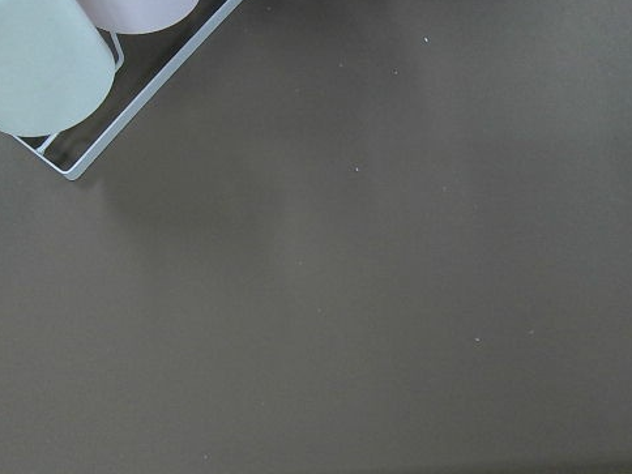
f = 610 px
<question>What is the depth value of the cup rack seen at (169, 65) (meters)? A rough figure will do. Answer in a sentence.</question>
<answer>The cup rack seen at (169, 65) has a depth from the camera of 0.40 m.</answer>
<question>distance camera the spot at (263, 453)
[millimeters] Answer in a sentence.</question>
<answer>In camera coordinates, the spot at (263, 453) has a depth of 365 mm.</answer>
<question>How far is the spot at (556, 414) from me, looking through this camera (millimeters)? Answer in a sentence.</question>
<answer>The spot at (556, 414) is at a depth of 380 mm.</answer>
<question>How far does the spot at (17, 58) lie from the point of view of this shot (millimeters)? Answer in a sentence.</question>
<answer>The range from the camera to the spot at (17, 58) is 267 mm.</answer>
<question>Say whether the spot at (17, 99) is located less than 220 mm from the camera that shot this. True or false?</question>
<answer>False.</answer>
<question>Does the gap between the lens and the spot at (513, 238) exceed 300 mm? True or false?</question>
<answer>True.</answer>
